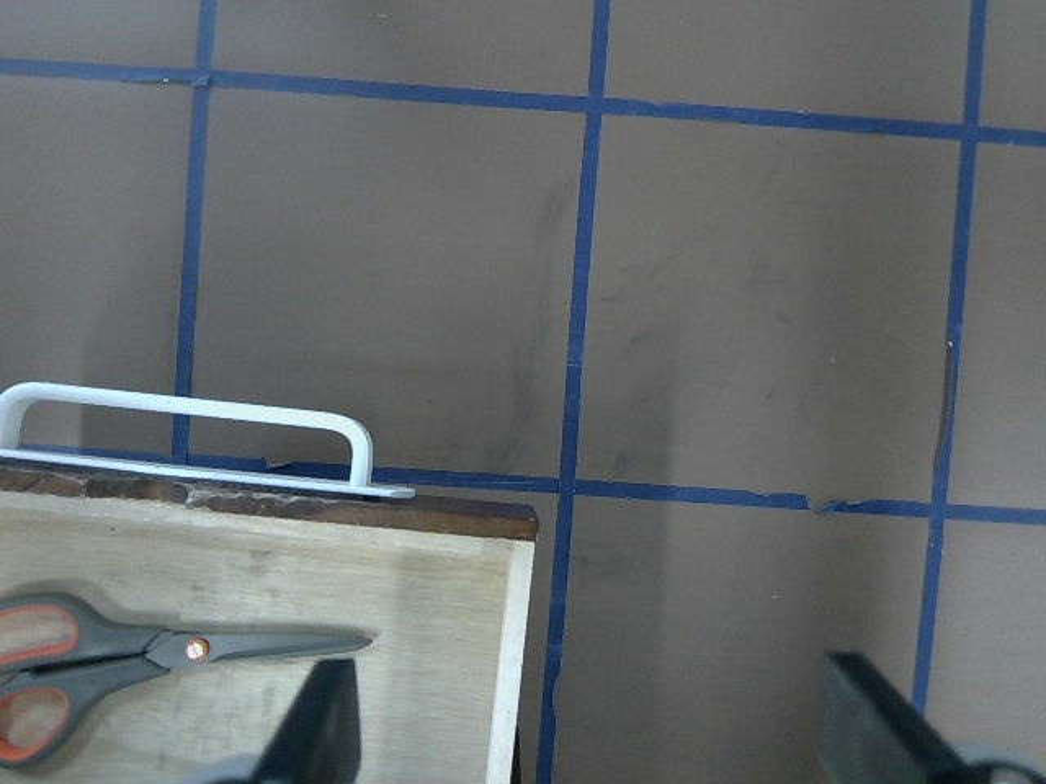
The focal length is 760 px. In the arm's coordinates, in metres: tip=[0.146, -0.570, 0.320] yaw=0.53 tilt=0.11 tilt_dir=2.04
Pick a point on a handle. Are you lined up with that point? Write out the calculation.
Handle: pixel (20, 396)
Where the gripper would land: (544, 490)
Offset right in the picture ≈ -0.232 m
Offset up in the picture ≈ 0.064 m
Picture right, in the arm's axes = (cos(yaw), sin(yaw)) = (cos(0.53), sin(0.53)) = (0.863, 0.506)
Picture up, in the arm's axes = (-sin(yaw), cos(yaw)) = (-0.506, 0.863)
Move = offset right * picture right + offset up * picture up = -0.232 * (0.863, 0.506) + 0.064 * (-0.506, 0.863) = (-0.233, -0.062) m
New position = tip + move = (0.146, -0.570) + (-0.233, -0.062) = (-0.087, -0.632) m
Distance to move = sqrt((-0.233)^2 + (-0.062)^2) = 0.241 m
Lined up (within 0.02 m)? 0.241 >= 0.02, so no
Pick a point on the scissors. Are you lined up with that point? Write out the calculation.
Scissors: pixel (71, 657)
Where the gripper would land: (544, 490)
Offset right in the picture ≈ -0.225 m
Offset up in the picture ≈ -0.058 m
Picture right, in the arm's axes = (cos(yaw), sin(yaw)) = (cos(0.53), sin(0.53)) = (0.863, 0.506)
Picture up, in the arm's axes = (-sin(yaw), cos(yaw)) = (-0.506, 0.863)
Move = offset right * picture right + offset up * picture up = -0.225 * (0.863, 0.506) + (-0.058) * (-0.506, 0.863) = (-0.165, -0.164) m
New position = tip + move = (0.146, -0.570) + (-0.165, -0.164) = (-0.019, -0.734) m
Distance to move = sqrt((-0.165)^2 + (-0.164)^2) = 0.233 m
Lined up (within 0.02 m)? 0.233 >= 0.02, so no
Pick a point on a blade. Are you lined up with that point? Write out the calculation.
Blade: pixel (175, 649)
Where the gripper would land: (544, 490)
Offset right in the picture ≈ -0.178 m
Offset up in the picture ≈ -0.056 m
Picture right, in the arm's axes = (cos(yaw), sin(yaw)) = (cos(0.53), sin(0.53)) = (0.863, 0.506)
Picture up, in the arm's axes = (-sin(yaw), cos(yaw)) = (-0.506, 0.863)
Move = offset right * picture right + offset up * picture up = -0.178 * (0.863, 0.506) + (-0.056) * (-0.506, 0.863) = (-0.125, -0.138) m
New position = tip + move = (0.146, -0.570) + (-0.125, -0.138) = (0.021, -0.708) m
Distance to move = sqrt((-0.125)^2 + (-0.138)^2) = 0.186 m
Lined up (within 0.02 m)? 0.186 >= 0.02, so no
